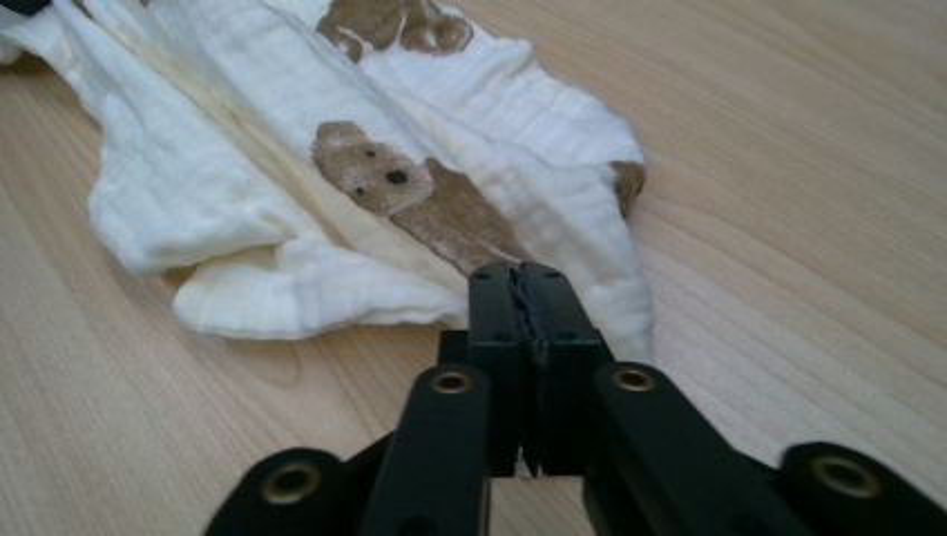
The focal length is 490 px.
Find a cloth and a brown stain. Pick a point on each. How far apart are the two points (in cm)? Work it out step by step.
Cloth: pixel (354, 150), depth ≈ 13.3 cm
Brown stain: pixel (425, 195), depth ≈ 12.3 cm
Gap across the image ≈ 2.5 cm
Depth gap = 13.3 − 12.3 = 1.0 cm
Total distance = √(gap across the image² + depth gap²) = √(2.5² + 1.0²) = 2.7 cm
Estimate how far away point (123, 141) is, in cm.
16.4
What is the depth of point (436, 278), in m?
0.124
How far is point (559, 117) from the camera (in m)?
0.176
